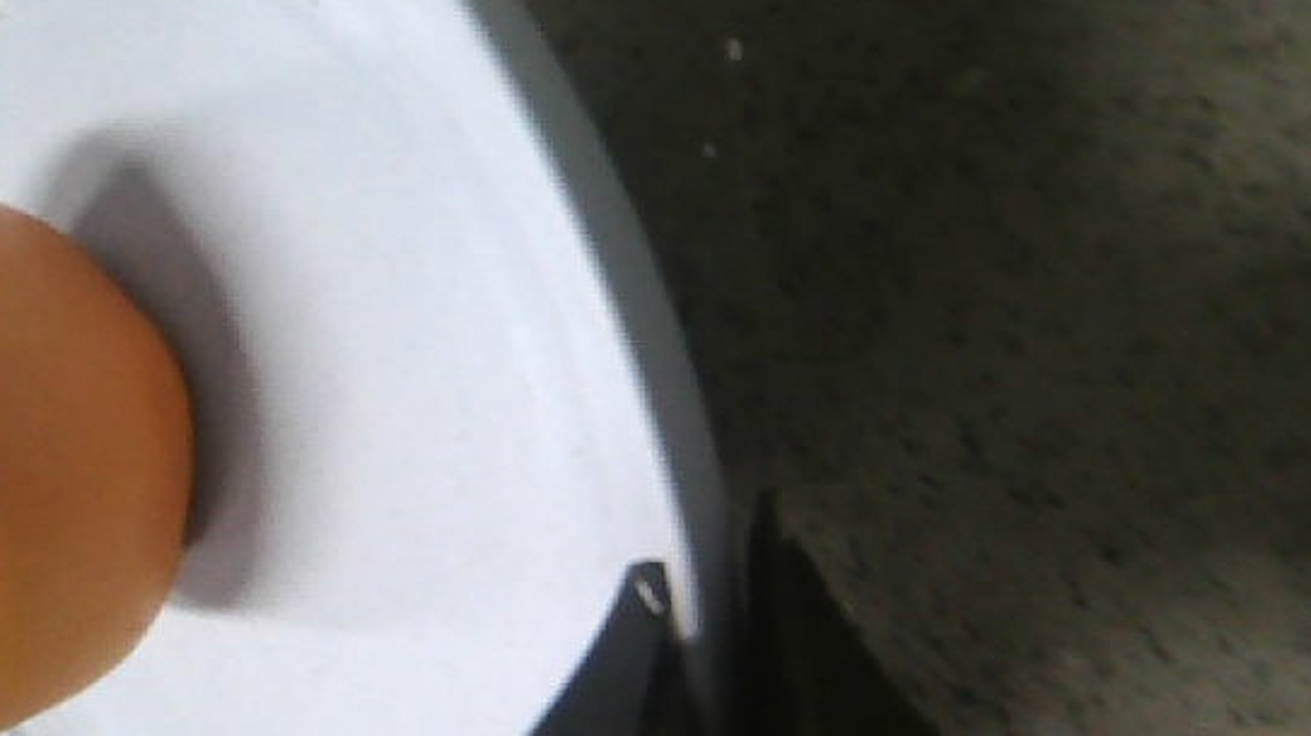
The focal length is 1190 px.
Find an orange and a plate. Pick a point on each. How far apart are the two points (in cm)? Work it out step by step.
Orange: pixel (59, 387), depth: about 14.9 cm
Plate: pixel (230, 49), depth: about 15.2 cm
Offset across the image: about 4.7 cm
Depth offset = 15.2 - 14.9 = 0.3 cm
Straight-line distance = sqrt(offset across the image^2 + depth offset^2) = sqrt(4.7^2 + 0.3^2) = 4.7 cm
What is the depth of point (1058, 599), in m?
0.174
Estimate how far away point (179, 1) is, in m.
0.154
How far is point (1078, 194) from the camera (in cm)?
16.6
